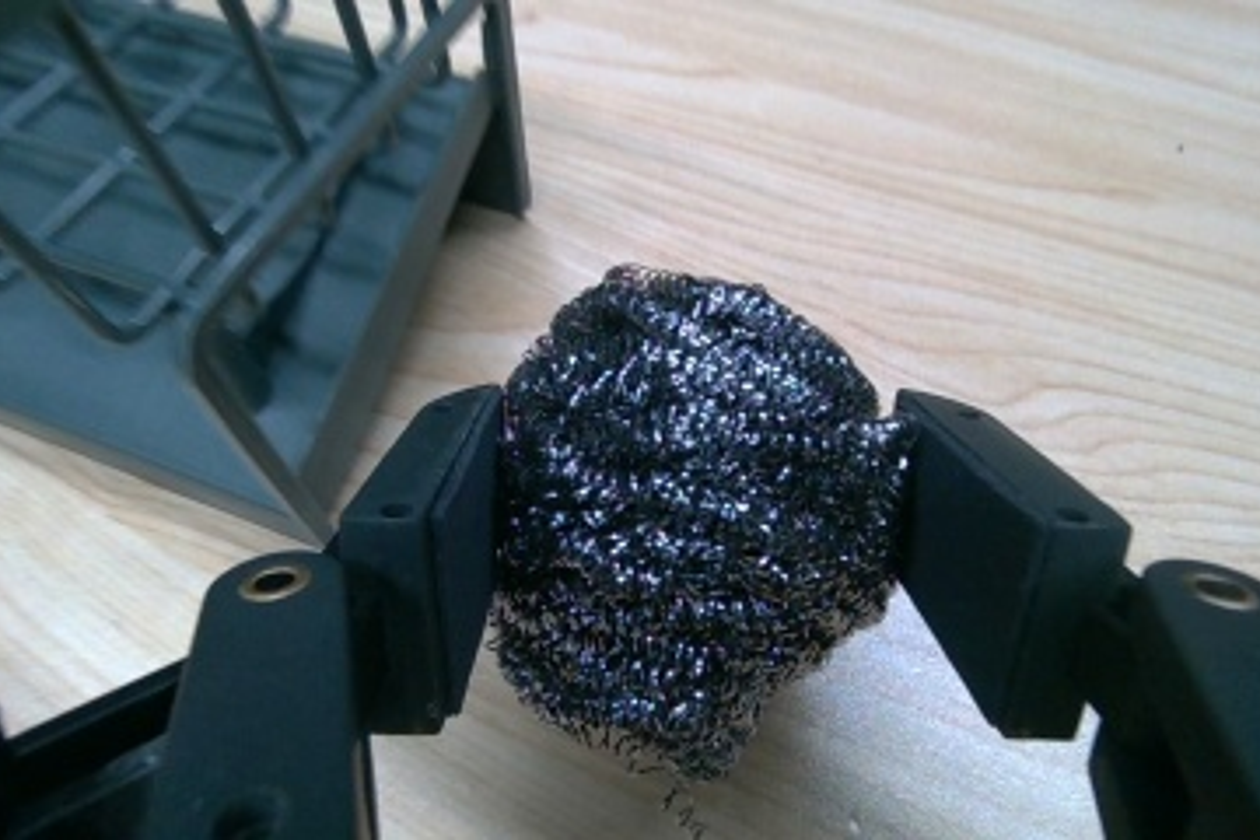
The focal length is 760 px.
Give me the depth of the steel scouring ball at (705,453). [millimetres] 80 millimetres
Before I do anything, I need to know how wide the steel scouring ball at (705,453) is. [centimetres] 4.5 centimetres
